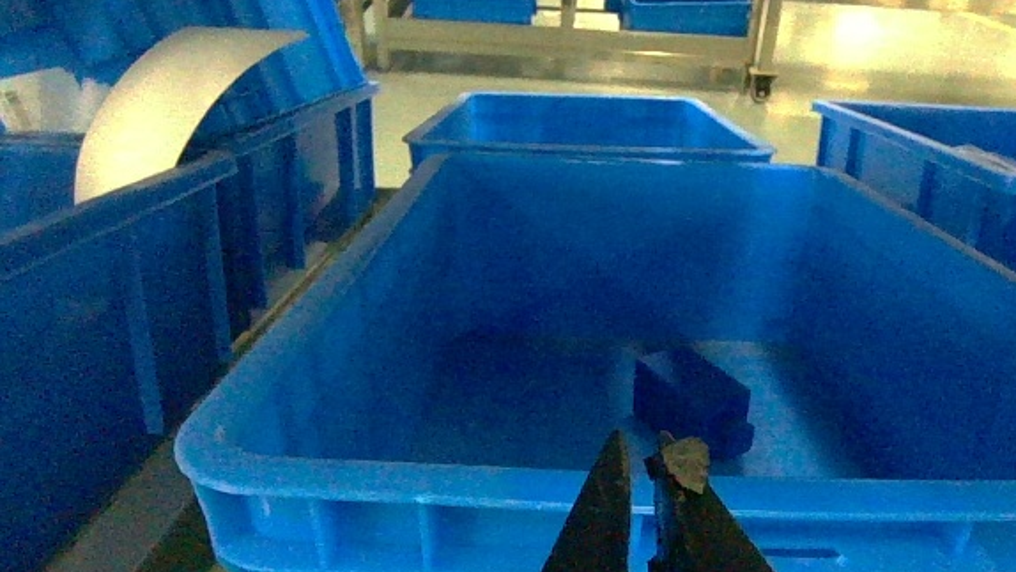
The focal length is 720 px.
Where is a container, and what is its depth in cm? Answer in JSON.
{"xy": [533, 123], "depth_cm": 99.5}
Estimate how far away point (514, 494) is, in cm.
16.8
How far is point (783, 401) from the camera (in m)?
0.53
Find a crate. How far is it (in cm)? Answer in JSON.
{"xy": [977, 436], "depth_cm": 35.2}
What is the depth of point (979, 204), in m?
0.60
